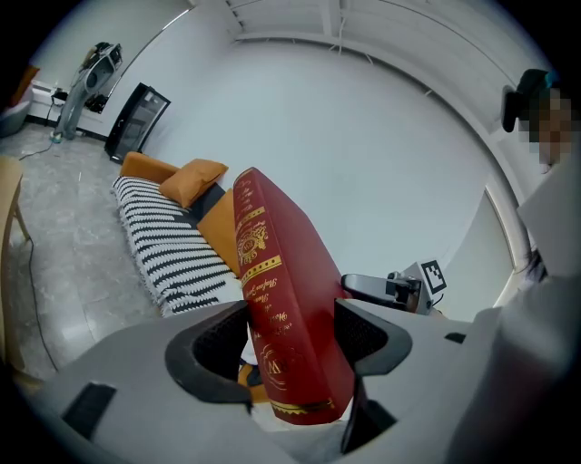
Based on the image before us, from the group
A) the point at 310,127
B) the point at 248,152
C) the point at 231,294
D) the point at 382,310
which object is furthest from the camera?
the point at 248,152

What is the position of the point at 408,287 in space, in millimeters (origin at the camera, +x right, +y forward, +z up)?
(174, 157, -82)

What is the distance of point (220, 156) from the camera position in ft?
3.640

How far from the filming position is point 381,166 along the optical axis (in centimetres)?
79.5

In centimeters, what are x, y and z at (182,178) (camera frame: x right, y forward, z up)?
(-80.5, 83.0, 40.8)

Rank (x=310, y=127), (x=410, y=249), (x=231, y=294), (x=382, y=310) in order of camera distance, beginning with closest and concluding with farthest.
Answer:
(x=382, y=310), (x=231, y=294), (x=410, y=249), (x=310, y=127)

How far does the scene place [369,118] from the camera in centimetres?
78.2

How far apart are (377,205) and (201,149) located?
5.626 feet

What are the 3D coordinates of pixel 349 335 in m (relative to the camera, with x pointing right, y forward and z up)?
(0.044, 0.083, -0.077)

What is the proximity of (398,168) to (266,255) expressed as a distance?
1112 millimetres

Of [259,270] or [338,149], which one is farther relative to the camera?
[338,149]

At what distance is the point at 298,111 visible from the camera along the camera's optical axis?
3.026 ft

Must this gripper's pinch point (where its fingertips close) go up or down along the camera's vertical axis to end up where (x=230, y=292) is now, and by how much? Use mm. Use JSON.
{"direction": "down", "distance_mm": 257}

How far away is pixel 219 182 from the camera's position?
1.106 meters

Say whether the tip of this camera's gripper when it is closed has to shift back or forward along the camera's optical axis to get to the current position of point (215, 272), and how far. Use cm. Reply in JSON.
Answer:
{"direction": "forward", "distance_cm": 58.2}

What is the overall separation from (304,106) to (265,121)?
1.177ft

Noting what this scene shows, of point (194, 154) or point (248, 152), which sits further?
point (194, 154)

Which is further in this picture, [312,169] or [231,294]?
[312,169]

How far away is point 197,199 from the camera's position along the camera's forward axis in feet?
3.330

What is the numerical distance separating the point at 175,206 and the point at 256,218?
1108mm

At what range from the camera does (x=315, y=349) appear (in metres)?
0.079

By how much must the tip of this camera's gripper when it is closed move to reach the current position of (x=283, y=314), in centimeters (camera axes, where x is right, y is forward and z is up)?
(-1.3, -1.7, -0.7)

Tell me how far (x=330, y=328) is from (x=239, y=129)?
4.965 ft

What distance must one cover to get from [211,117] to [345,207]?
5.624 feet

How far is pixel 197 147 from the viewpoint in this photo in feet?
3.891

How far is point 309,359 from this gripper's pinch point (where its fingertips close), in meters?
0.050

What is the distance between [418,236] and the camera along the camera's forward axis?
756mm
